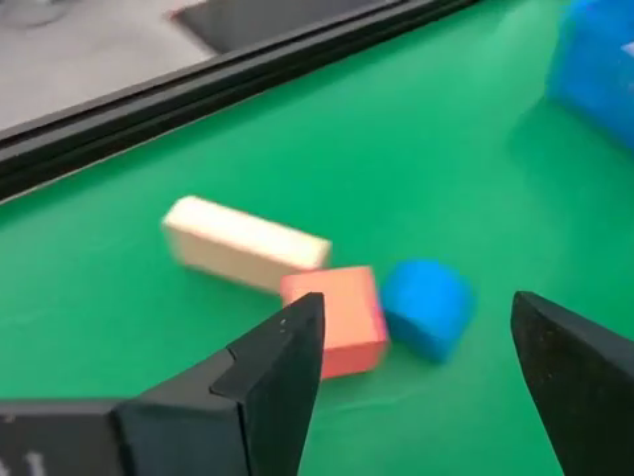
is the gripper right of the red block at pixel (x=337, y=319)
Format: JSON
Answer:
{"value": true}
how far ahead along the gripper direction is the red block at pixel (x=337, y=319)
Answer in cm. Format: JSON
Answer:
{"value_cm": 3.7}
